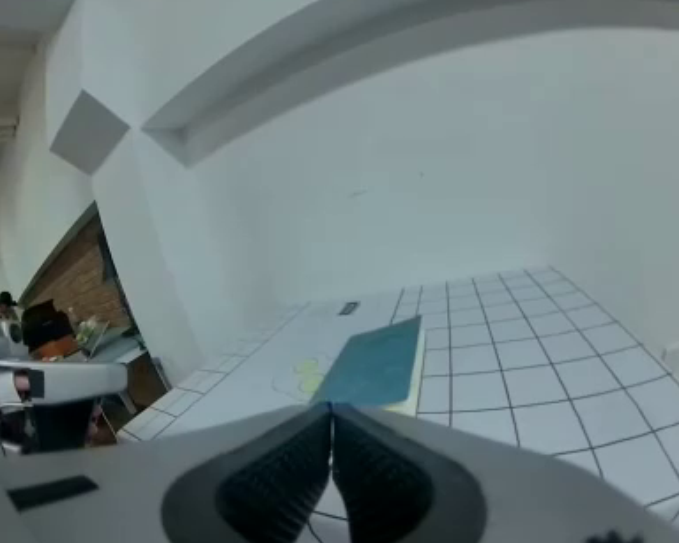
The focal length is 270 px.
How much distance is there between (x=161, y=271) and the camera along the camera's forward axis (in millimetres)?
788

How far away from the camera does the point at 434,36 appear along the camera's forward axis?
0.52 metres

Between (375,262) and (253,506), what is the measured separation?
70.2cm

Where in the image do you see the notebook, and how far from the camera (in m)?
(373, 358), 0.389 m

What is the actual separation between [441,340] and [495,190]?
41.3cm

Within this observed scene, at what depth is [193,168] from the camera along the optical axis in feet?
2.83

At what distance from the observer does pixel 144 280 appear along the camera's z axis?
2.774ft

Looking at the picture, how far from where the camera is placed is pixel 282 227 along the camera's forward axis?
31.78 inches

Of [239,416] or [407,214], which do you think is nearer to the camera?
[239,416]

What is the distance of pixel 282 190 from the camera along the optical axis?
2.536 feet

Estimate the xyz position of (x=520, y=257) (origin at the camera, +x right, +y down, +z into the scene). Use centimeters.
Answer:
(46.3, -3.6, 60.7)

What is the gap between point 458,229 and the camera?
643 millimetres

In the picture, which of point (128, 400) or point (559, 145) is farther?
point (128, 400)

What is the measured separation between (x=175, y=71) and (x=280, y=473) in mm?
952

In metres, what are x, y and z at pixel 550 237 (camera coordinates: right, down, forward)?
(0.532, -0.085, 0.568)

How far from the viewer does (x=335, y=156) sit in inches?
27.30

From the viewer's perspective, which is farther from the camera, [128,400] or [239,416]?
[128,400]

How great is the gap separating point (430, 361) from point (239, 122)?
84.6cm
